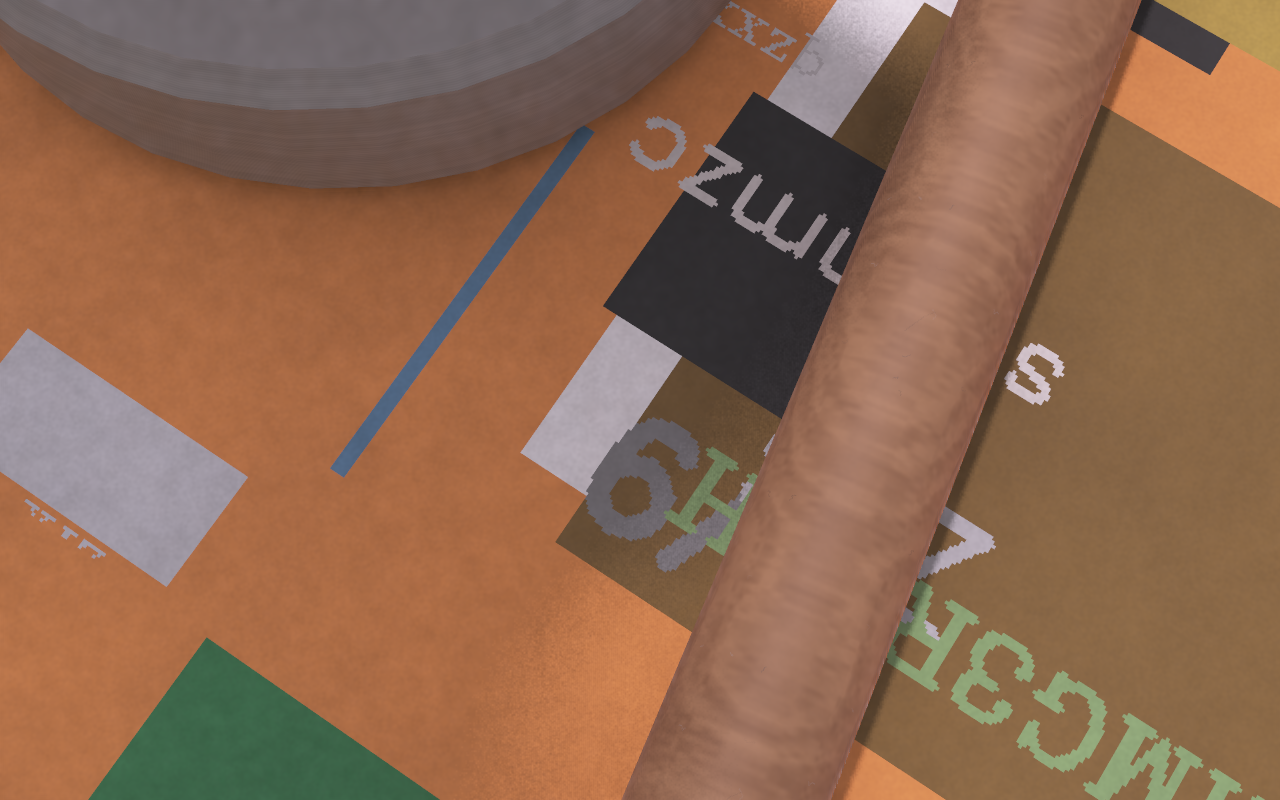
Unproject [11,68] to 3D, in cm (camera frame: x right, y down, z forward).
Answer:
(-9.8, -5.1, 25.4)

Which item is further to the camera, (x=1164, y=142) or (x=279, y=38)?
(x=1164, y=142)

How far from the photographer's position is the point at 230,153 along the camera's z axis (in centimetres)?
23.6

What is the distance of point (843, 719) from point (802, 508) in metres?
0.03

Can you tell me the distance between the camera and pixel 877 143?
0.25 meters

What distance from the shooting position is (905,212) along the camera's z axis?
223 millimetres

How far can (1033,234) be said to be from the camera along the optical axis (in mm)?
225

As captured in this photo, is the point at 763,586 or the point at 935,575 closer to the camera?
the point at 763,586

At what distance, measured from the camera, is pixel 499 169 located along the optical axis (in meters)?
0.25

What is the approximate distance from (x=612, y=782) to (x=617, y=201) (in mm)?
86

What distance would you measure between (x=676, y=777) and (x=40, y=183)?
5.23 inches

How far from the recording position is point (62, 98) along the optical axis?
0.25 metres

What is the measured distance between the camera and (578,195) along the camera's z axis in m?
0.25

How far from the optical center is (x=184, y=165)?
0.25m

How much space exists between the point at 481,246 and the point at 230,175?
3.9 centimetres

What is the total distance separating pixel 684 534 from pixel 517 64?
0.230ft

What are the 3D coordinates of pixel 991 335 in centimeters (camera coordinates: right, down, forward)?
(4.7, -0.9, 22.1)

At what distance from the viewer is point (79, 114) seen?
0.25 m

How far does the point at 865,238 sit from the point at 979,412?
2.9 cm

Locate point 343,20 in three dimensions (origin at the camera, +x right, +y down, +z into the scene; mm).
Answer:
(-39, -50, 218)

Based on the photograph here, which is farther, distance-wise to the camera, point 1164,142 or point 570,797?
point 1164,142
